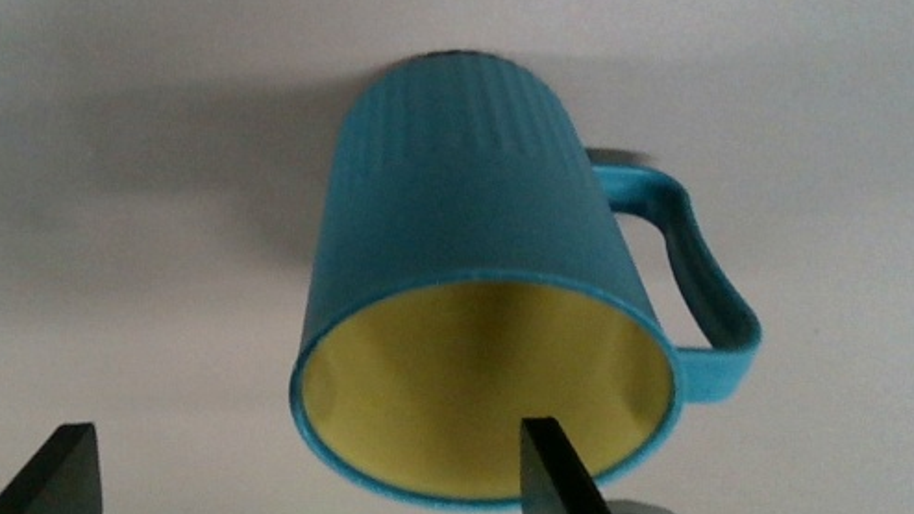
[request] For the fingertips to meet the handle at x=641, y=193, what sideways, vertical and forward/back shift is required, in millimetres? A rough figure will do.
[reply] Right by 99 millimetres; up by 45 millimetres; forward by 63 millimetres
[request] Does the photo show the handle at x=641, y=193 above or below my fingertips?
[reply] Above
